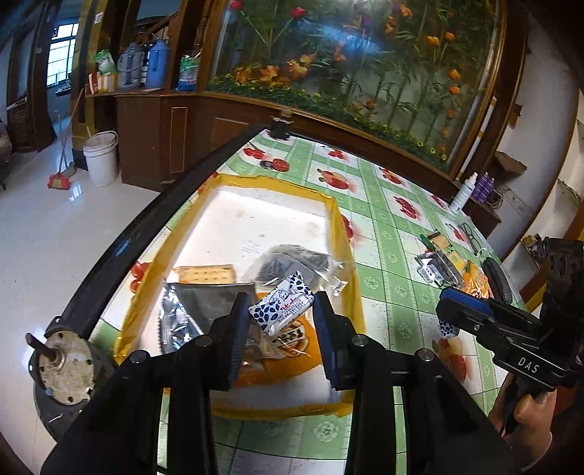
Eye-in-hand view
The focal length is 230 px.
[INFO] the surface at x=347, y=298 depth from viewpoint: 21 cm.
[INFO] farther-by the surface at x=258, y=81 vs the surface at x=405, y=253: 75 cm.
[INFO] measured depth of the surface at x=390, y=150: 121 cm.
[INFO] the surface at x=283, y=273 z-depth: 22 cm.
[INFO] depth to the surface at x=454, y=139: 111 cm.
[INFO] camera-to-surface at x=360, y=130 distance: 120 cm.
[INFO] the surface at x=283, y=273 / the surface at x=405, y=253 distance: 26 cm.
